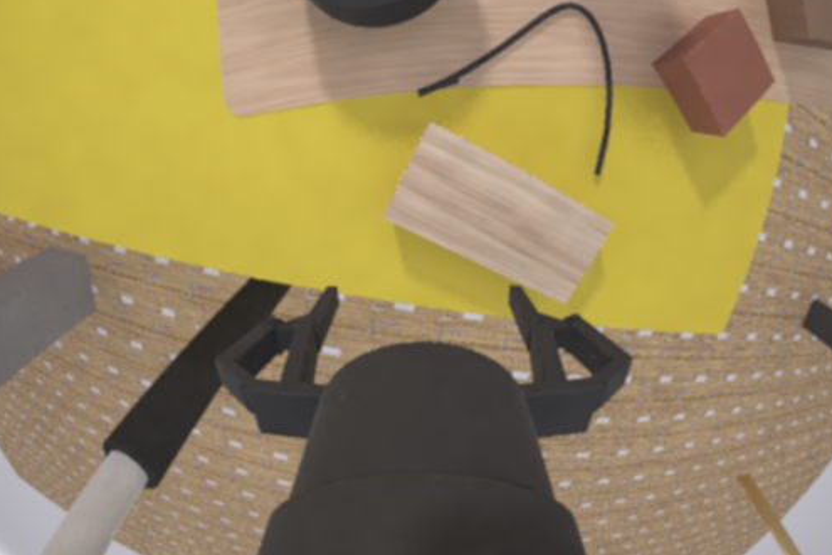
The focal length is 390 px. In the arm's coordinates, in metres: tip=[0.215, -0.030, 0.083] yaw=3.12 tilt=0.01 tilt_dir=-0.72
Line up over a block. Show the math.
Block: pixel (496, 214)
Spot straight below the gripper: (424, 247)
Offset right in the picture ≈ 0.039 m
Offset up in the picture ≈ 0.030 m
Picture right, in the arm's axes = (cos(yaw), sin(yaw)) = (cos(3.12), sin(3.12)) = (-1.000, 0.022)
Picture up, in the arm's axes = (-sin(yaw), cos(yaw)) = (-0.022, -1.000)
Move = offset right · picture right + offset up · picture up = 0.039 · (-1.000, 0.022) + 0.030 · (-0.022, -1.000) = (-0.040, -0.029) m
Target = tip + move = (0.215, -0.030) + (-0.040, -0.029) = (0.175, -0.059) m
Distance to move = √((-0.040)² + (-0.029)²) = 0.049 m
Lined up before moving (within 0.02 m)? 0.049 ≥ 0.02, so no
